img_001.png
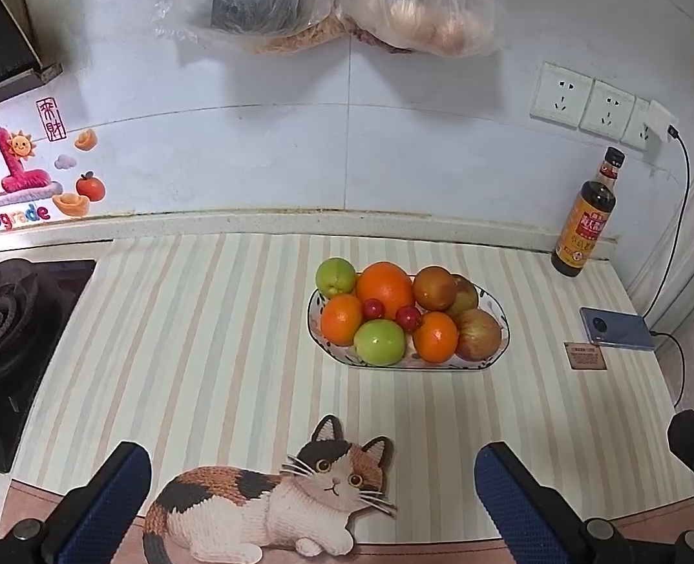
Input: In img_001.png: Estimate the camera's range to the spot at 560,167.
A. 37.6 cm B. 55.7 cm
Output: B
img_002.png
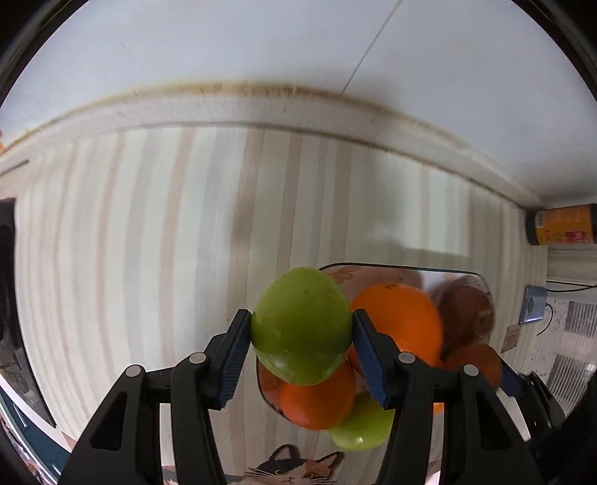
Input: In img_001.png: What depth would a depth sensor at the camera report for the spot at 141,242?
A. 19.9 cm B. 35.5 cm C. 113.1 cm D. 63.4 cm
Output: D
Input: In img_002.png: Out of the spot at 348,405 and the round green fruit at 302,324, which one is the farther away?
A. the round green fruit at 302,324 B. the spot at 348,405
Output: B
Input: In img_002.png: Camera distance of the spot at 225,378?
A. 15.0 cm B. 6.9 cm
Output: B
